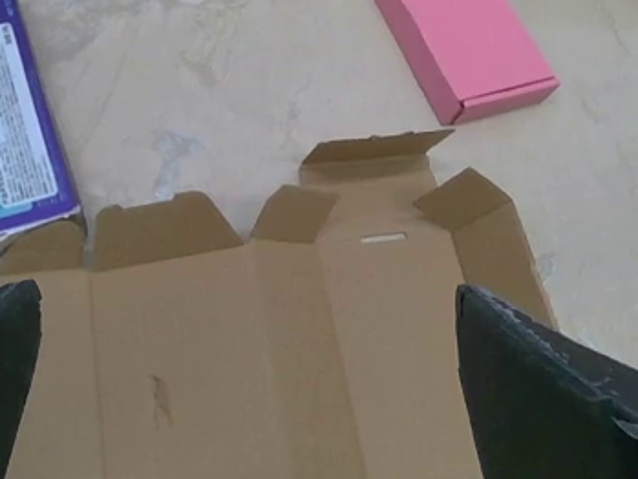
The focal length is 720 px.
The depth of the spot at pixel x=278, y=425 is 391 mm.
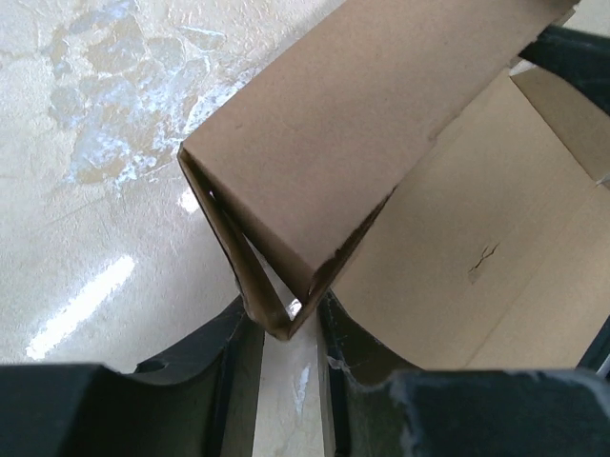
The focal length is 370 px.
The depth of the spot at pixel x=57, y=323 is 164 mm.
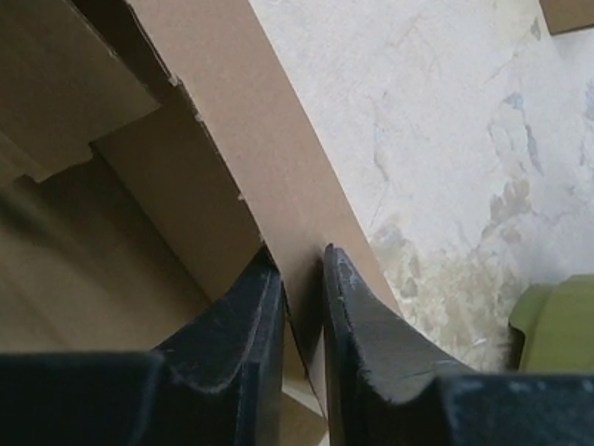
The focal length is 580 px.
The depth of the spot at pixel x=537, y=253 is 430 mm.
